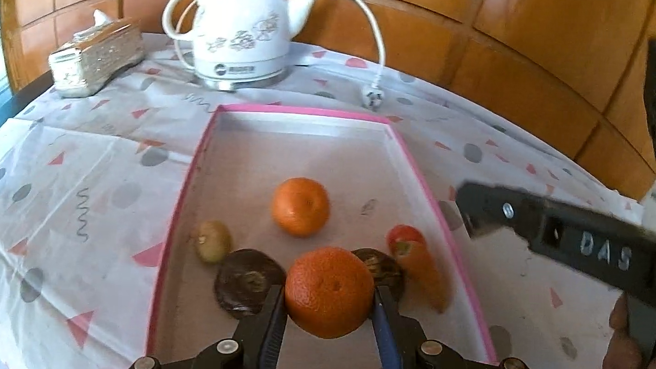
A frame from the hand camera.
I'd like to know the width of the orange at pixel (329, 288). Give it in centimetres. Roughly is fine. 4 cm
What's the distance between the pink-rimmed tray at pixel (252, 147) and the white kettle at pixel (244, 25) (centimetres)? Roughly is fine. 18 cm
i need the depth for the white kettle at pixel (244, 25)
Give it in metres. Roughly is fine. 0.29 m
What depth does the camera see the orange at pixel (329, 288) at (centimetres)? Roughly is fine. 10 cm
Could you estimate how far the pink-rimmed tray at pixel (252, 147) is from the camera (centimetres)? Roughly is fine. 26 cm
